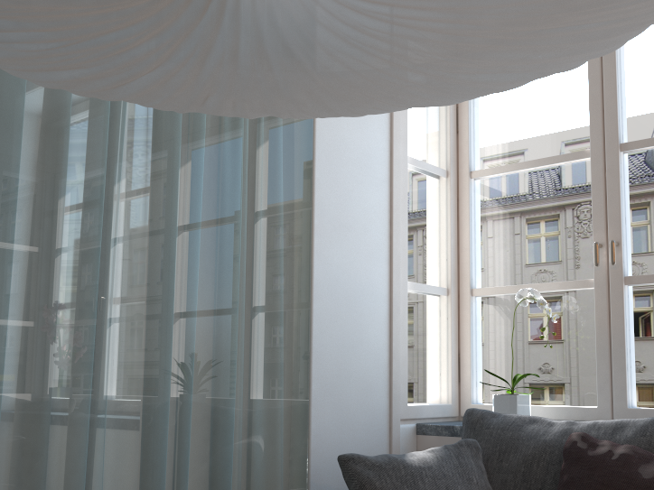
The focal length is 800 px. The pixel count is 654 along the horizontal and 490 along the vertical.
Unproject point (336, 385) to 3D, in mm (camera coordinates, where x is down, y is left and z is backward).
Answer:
(507, -34, -2853)

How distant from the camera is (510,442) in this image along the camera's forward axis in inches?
99.9

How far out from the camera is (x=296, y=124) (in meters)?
2.84

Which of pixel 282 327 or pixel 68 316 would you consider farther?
pixel 282 327

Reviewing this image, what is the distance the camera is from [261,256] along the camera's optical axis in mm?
2645

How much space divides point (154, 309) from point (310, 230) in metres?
0.73

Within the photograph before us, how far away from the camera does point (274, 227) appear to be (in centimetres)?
270

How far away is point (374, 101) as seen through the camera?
1.42m

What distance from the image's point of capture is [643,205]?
2320 inches

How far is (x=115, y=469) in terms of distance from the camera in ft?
7.08

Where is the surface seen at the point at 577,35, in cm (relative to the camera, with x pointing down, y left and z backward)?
(-31, -37, -116)

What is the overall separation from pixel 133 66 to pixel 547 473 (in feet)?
5.83

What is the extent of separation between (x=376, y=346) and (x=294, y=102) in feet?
5.87

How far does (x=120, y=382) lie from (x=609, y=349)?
1845 mm

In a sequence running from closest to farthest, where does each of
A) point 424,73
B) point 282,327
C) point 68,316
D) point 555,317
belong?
point 424,73 < point 68,316 < point 282,327 < point 555,317

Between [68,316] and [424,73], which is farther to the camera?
[68,316]

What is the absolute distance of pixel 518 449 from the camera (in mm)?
2500

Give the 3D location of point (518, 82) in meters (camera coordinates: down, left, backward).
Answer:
(-0.28, -0.33, -1.38)

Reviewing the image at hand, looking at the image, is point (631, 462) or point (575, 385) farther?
point (575, 385)

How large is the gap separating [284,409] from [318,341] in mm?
283

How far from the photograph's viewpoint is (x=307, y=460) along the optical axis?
2.70m

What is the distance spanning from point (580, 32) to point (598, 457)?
58.3 inches

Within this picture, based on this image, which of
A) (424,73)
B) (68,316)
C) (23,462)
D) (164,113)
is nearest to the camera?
(424,73)
